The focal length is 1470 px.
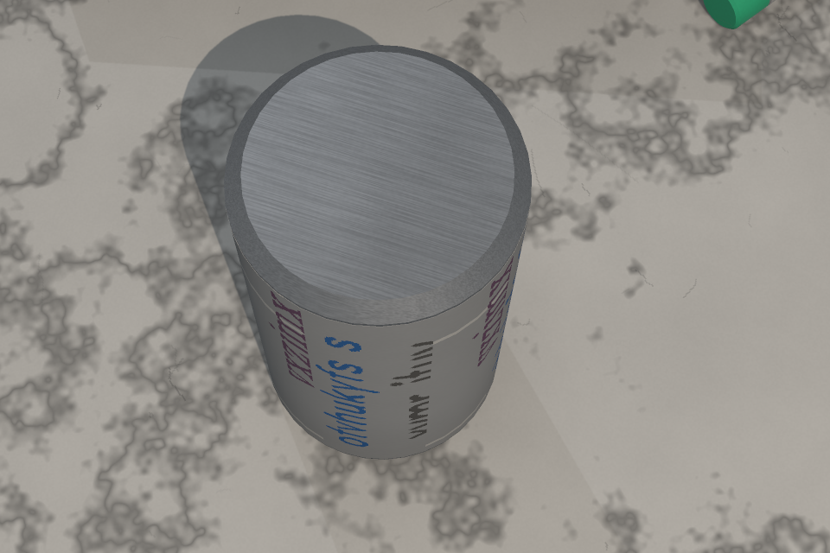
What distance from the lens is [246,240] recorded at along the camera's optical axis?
0.308m

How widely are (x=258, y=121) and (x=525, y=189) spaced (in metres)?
0.059

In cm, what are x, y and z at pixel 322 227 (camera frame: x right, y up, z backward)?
(-1.9, 1.0, -30.7)

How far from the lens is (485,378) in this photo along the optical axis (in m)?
0.388

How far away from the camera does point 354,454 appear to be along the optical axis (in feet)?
1.340

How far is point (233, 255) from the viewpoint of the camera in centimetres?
43.5

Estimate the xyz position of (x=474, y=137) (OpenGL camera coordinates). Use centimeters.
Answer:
(1.3, 3.0, -31.4)

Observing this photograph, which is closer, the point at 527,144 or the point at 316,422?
the point at 316,422

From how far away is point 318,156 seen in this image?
312 mm

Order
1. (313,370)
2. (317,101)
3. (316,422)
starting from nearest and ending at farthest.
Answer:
1. (317,101)
2. (313,370)
3. (316,422)

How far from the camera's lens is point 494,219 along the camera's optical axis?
0.308 metres

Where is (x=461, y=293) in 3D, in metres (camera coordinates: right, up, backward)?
(0.010, -0.003, -0.305)

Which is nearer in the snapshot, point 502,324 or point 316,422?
point 502,324

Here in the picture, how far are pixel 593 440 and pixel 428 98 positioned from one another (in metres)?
0.139

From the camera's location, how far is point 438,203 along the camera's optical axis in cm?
30.9

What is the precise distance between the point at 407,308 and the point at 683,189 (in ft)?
0.551

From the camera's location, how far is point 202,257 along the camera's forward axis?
435 mm

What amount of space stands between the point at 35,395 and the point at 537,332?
0.145 meters

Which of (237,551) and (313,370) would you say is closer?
(313,370)

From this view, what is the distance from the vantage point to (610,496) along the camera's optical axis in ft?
1.348

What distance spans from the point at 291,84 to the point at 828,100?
0.208 m

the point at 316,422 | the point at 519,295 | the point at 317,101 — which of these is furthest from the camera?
the point at 519,295

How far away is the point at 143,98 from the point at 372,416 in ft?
0.473
